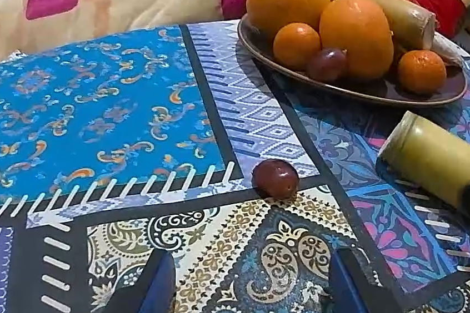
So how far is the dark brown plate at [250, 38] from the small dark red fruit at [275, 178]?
14.1 centimeters.
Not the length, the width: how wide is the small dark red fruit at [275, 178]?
2.2 centimeters.
